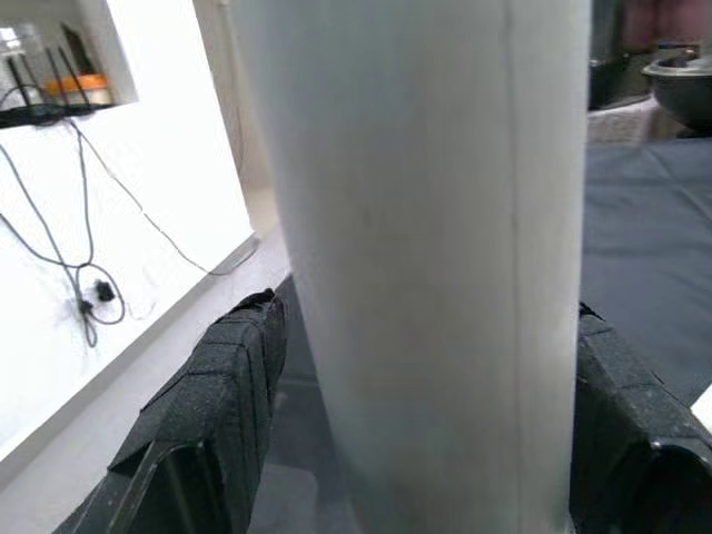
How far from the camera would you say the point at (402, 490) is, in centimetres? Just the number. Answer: 6.9
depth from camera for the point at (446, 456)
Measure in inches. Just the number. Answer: 2.5
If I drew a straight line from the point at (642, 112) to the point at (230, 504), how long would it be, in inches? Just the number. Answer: 42.0
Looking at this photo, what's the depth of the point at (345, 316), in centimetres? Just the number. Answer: 6.1
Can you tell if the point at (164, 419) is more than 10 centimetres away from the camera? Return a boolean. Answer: false
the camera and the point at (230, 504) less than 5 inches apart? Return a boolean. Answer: true
